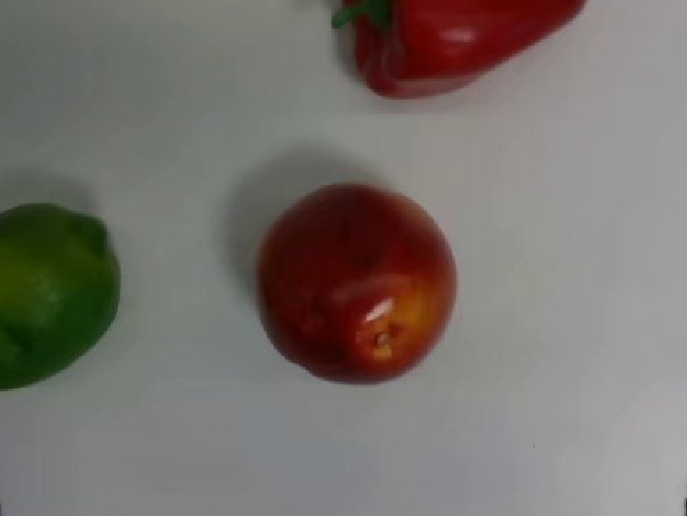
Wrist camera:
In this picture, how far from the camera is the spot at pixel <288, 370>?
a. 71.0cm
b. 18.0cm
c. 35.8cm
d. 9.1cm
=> c
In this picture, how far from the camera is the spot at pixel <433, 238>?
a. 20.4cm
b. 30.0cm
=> b
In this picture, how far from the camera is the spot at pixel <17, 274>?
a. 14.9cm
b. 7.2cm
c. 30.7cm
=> c
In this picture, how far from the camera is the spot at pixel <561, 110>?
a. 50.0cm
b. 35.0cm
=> b
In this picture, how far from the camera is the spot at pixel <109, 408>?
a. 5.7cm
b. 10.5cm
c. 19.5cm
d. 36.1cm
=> d
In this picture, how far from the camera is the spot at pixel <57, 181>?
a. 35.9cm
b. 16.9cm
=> a
